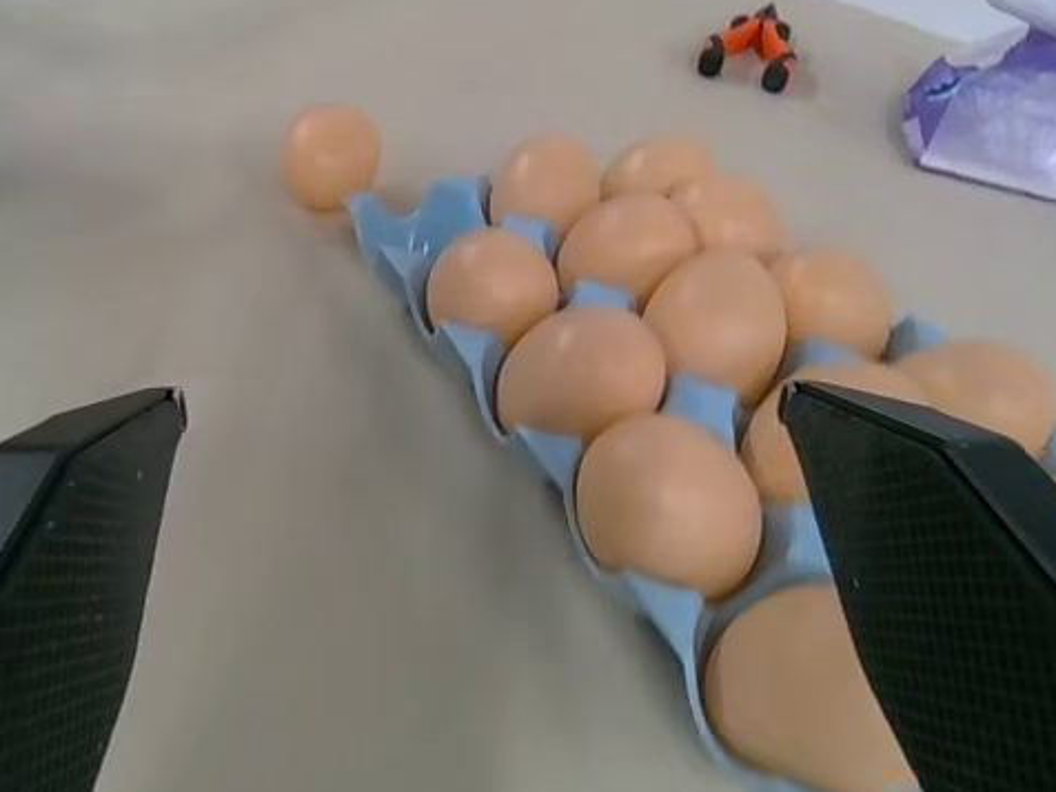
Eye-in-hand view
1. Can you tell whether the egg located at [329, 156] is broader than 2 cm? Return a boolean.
true
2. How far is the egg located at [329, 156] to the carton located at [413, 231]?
5 cm
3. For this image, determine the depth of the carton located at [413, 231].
32 cm
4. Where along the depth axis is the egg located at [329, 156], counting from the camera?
34 cm
